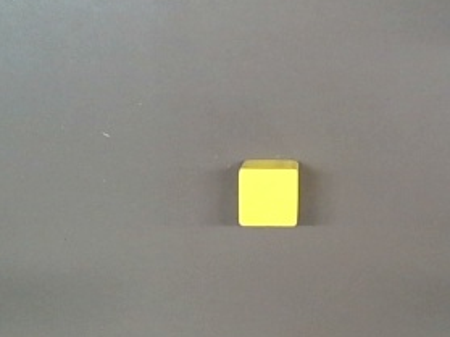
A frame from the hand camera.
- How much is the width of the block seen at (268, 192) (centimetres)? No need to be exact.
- Something like 5 centimetres.
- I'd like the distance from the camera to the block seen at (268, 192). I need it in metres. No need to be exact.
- About 0.52 metres.
